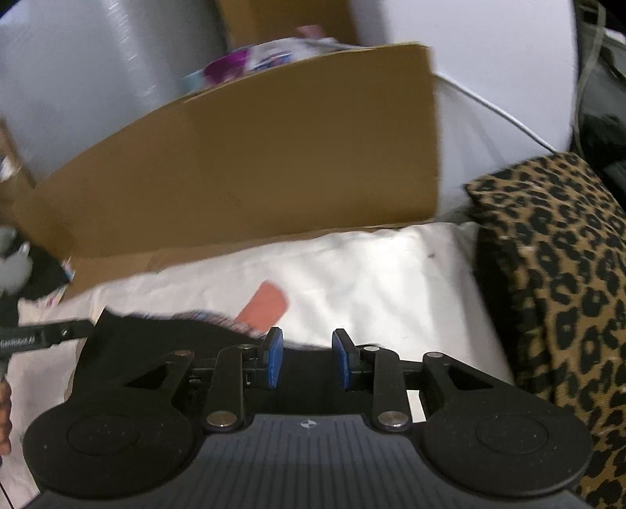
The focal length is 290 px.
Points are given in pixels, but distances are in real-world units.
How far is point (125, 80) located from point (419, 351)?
0.512 metres

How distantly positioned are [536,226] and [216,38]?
68.2cm

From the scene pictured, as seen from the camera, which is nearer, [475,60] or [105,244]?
[475,60]

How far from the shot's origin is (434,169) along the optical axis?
0.896 ft

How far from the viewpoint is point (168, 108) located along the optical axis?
0.277m

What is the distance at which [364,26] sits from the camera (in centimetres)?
29.6

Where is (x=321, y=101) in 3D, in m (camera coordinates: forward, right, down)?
(0.228, 0.012, -0.143)

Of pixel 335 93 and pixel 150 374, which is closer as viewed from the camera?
pixel 150 374

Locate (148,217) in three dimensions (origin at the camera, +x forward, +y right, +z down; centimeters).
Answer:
(41.5, -25.7, -7.6)

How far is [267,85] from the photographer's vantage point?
0.218 m

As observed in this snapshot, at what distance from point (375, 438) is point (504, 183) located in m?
0.274

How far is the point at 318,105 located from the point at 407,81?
8.2cm

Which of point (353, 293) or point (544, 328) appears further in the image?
point (353, 293)

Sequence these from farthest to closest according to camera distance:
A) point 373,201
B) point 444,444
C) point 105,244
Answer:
point 105,244, point 373,201, point 444,444

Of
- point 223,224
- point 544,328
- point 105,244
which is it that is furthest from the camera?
point 105,244

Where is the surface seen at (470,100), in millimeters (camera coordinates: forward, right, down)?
(228, 165, -168)

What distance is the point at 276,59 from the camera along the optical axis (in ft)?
0.915

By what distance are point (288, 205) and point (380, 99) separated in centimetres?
17.0

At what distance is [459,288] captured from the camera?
0.776ft

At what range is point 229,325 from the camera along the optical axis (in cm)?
23.3

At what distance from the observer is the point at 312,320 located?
26.7 cm

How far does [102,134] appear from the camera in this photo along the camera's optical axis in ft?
1.189

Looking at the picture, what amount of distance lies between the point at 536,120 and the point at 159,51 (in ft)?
1.786
